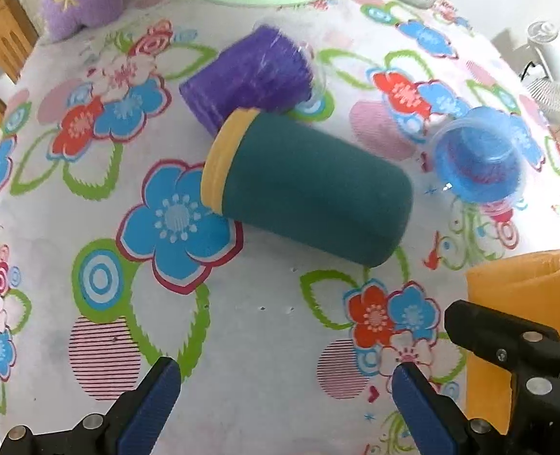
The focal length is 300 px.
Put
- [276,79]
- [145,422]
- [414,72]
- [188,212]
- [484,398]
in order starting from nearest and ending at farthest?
[145,422] < [484,398] < [276,79] < [188,212] < [414,72]

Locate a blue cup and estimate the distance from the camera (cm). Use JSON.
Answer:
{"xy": [477, 159], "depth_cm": 19.3}

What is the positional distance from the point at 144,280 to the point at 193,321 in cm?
4.2

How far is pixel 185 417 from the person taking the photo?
0.147 metres

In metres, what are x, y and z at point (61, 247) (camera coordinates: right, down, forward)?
(-0.163, 0.007, 0.178)

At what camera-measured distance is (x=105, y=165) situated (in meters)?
0.203

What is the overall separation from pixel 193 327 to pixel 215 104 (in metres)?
0.136

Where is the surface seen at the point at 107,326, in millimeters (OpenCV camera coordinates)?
(-114, 60, 163)

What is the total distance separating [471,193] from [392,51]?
0.612ft

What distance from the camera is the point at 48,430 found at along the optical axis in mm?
129

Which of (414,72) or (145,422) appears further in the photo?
(414,72)

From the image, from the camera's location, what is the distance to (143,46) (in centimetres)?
25.9

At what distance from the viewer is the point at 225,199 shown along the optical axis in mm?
153

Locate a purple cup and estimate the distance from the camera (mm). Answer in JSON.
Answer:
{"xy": [247, 77], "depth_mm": 168}

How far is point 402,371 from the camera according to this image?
9.6 centimetres

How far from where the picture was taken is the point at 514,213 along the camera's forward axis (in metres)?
0.216

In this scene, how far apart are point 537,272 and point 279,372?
0.148 m

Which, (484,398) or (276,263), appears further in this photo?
(276,263)

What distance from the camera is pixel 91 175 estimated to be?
0.656 feet
